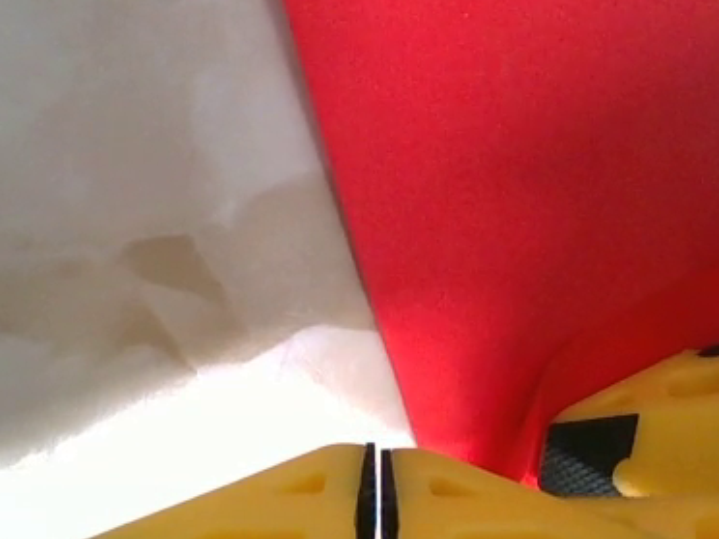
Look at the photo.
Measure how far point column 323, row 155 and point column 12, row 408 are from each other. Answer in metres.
0.053 metres
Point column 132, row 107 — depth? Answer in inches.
3.7 inches
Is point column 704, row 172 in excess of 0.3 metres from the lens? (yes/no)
no
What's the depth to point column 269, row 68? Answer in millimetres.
100 millimetres
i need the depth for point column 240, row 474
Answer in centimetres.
11.9 centimetres
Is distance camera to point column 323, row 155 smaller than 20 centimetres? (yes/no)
yes
